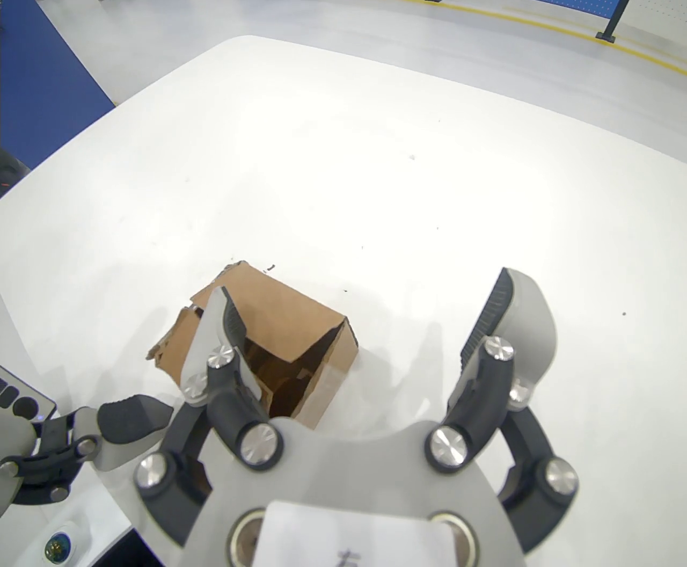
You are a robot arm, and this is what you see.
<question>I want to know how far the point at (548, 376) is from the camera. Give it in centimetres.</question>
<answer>I'd say 19.1 centimetres.</answer>
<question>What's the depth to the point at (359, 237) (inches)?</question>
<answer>Approximately 10.2 inches.</answer>
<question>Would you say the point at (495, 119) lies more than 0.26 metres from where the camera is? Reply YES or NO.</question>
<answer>YES</answer>
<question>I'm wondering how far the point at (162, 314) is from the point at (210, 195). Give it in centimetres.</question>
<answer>I get 14.8 centimetres.</answer>
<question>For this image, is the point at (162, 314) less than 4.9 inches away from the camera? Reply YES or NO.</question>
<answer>NO</answer>
